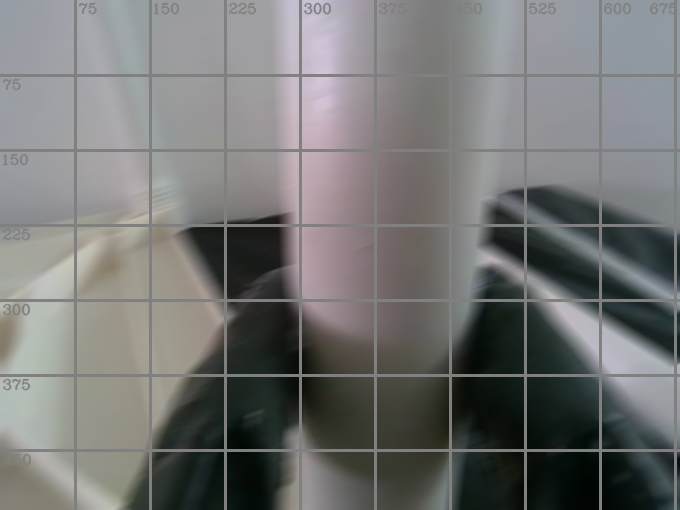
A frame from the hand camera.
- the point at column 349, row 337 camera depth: 6.9 centimeters
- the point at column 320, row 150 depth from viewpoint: 6.5 centimeters
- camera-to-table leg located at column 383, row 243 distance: 6.4 centimeters
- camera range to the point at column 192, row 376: 6.3 centimeters
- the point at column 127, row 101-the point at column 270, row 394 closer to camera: the point at column 270, row 394
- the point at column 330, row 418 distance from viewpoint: 7.6 centimeters
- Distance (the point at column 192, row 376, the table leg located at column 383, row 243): 3.5 centimeters
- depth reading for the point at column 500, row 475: 6.1 centimeters
